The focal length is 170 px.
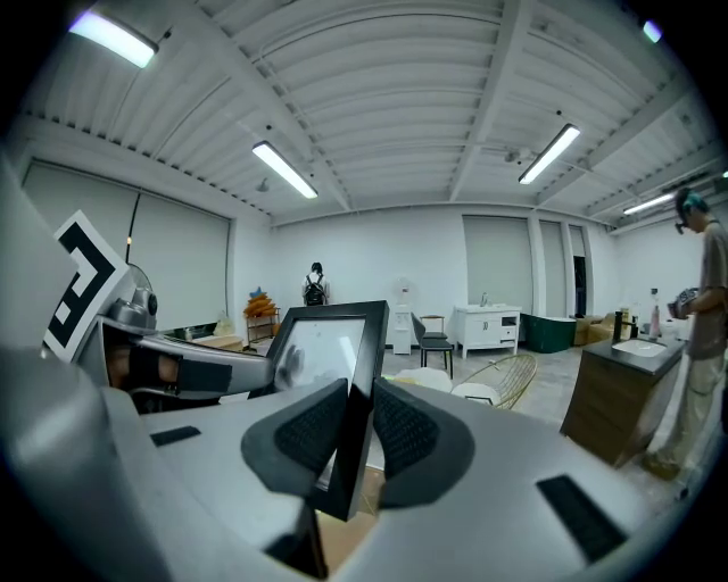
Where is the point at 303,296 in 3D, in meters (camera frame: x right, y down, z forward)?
(-0.896, 0.015, 2.428)

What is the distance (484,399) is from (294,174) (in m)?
2.60

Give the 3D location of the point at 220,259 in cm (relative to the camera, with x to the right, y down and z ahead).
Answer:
(-254.0, -62.5, 246.5)

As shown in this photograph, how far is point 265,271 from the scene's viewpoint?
331.7cm

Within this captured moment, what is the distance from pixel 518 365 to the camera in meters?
1.69

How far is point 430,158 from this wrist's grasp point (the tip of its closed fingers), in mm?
2675

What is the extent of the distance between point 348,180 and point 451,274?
229.1cm

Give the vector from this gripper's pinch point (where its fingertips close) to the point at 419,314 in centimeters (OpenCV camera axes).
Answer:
(96.3, 28.3, 279.2)

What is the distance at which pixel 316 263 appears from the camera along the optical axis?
8.553 ft

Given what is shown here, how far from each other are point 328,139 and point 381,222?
1.71m

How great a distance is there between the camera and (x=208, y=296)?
7.456 feet

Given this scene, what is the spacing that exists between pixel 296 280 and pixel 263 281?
2.341 feet

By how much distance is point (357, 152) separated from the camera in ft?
5.81

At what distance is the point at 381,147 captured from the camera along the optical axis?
1678 millimetres

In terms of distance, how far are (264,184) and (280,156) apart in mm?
615

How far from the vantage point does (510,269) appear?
2.61 m

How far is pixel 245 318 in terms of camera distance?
281.9 centimetres

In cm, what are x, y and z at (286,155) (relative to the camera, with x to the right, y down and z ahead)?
(-97.2, -174.3, 167.0)

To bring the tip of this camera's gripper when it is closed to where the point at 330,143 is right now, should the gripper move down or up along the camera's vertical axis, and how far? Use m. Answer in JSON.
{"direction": "up", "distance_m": 1.815}

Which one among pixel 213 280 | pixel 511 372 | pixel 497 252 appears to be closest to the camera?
pixel 511 372

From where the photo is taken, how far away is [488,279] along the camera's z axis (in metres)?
2.70

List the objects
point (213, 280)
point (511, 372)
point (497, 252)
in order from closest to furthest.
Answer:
point (511, 372)
point (213, 280)
point (497, 252)

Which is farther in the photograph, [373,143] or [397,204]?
[397,204]

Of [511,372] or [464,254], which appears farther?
[464,254]

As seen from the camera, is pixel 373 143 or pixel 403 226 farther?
pixel 403 226

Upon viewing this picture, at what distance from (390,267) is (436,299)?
3.185ft

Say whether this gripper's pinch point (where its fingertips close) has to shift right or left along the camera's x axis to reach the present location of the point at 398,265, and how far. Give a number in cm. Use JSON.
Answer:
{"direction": "right", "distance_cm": 61.3}
